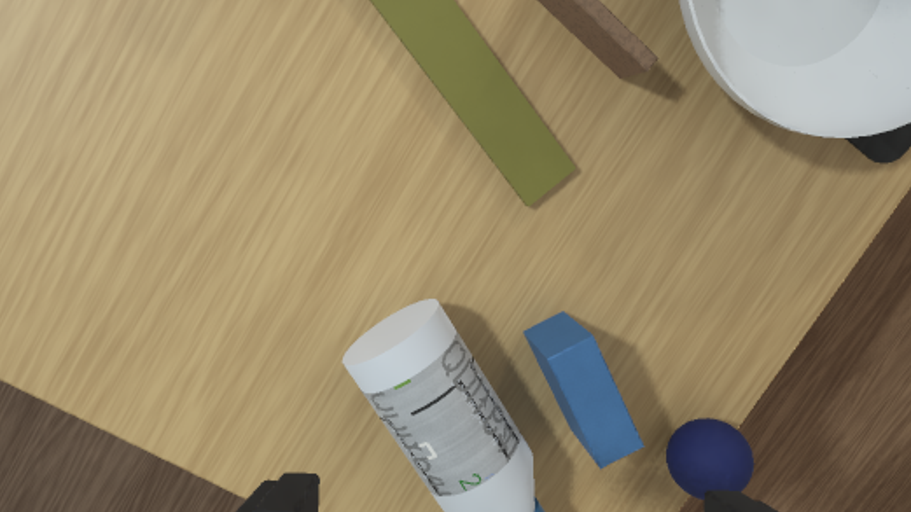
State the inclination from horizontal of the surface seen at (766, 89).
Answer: Approximately 39 deg
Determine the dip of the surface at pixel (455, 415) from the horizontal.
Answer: Approximately 15 deg
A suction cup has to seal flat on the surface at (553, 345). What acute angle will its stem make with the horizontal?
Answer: Approximately 1 deg
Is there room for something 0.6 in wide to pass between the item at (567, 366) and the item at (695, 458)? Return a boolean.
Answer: True
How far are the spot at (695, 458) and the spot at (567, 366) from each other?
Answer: Approximately 3.4 in
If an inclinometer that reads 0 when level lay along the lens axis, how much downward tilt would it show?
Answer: Approximately 78 deg
